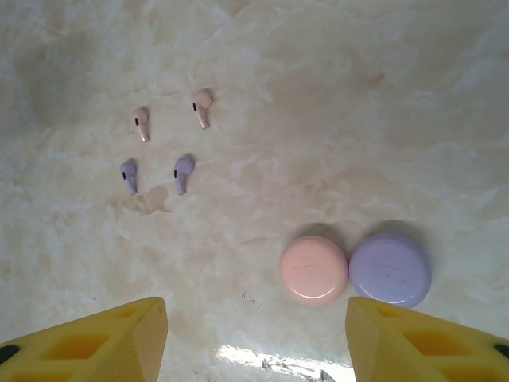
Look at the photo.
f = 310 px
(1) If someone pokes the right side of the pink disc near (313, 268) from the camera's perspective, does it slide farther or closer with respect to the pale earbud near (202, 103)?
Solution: Closer.
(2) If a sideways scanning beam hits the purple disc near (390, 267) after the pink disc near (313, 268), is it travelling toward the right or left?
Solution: Right.
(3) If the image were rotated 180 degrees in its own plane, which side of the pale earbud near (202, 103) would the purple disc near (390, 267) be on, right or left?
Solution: Left.
